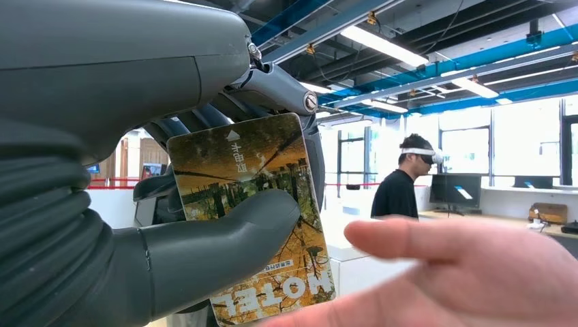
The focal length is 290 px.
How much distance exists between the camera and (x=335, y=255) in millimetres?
325

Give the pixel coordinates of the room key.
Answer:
(272,161)
